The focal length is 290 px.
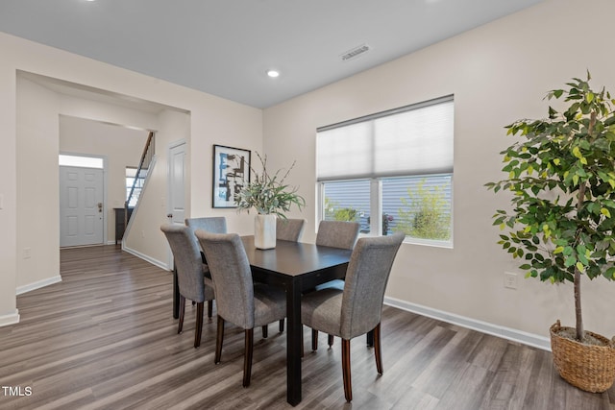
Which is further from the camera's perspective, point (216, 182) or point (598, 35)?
point (216, 182)

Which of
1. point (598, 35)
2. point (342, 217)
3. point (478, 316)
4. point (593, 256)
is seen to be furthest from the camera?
point (342, 217)

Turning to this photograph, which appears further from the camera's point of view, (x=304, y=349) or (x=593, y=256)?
(x=304, y=349)

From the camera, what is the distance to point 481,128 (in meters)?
2.50

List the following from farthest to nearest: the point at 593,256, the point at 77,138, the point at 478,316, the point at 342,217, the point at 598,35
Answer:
the point at 77,138 → the point at 342,217 → the point at 478,316 → the point at 598,35 → the point at 593,256

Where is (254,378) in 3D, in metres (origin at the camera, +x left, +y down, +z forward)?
(0.35, 1.13, 1.86)

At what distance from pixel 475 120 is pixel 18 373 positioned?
12.8 ft

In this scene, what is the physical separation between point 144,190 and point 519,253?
5994 millimetres

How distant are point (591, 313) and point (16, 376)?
155 inches

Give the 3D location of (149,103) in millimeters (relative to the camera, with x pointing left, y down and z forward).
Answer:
(1971, -1270, 3564)

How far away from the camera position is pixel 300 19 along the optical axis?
2400mm

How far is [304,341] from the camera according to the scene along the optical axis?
93.1 inches

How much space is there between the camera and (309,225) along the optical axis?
3998 mm

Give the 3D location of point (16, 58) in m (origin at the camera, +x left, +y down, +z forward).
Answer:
(2.68, -1.36, 2.64)

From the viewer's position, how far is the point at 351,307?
1612 mm

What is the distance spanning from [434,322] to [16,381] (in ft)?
10.5

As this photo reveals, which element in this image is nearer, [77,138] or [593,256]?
[593,256]

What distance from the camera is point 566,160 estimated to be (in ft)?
5.24

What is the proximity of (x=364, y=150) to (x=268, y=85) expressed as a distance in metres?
1.54

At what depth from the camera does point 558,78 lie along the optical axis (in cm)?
216

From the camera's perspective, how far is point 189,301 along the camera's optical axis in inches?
132

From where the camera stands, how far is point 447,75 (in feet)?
8.87

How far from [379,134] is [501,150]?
4.04 feet
